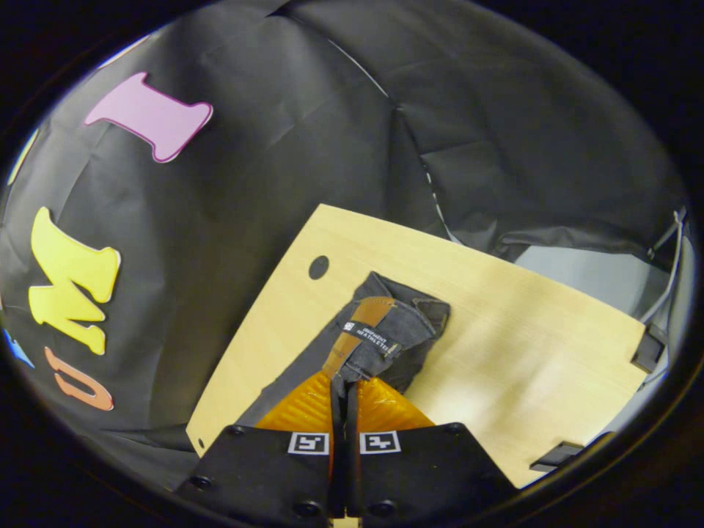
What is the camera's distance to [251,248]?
52.4 centimetres

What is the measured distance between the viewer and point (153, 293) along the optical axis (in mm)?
381

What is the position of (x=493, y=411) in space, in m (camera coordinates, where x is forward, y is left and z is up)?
(0.180, -0.162, -0.185)

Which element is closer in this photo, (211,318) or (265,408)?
(265,408)

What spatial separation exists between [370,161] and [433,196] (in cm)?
37.2

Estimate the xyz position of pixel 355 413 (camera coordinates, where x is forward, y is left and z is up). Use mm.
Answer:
(85, -2, -75)

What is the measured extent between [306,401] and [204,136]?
0.545 meters

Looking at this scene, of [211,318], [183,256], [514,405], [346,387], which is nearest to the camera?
[346,387]

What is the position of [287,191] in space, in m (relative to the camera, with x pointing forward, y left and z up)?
(0.538, 0.156, 0.201)

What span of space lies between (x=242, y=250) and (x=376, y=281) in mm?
334

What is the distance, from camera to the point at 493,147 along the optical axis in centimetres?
57.3

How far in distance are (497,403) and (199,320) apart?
614mm

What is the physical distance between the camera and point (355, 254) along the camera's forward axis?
432mm

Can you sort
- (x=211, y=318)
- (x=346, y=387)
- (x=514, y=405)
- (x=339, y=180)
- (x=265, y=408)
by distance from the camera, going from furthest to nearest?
(x=339, y=180) → (x=211, y=318) → (x=265, y=408) → (x=514, y=405) → (x=346, y=387)

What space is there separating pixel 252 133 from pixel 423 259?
47.1 centimetres

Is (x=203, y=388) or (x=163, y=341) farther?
(x=203, y=388)

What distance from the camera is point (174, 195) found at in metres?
0.361

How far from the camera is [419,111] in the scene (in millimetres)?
547

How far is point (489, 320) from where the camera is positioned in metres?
0.241

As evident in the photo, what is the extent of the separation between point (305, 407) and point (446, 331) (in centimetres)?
22.9

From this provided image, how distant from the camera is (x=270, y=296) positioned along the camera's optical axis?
539 mm

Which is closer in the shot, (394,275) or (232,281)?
(394,275)

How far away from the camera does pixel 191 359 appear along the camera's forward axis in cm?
48.5
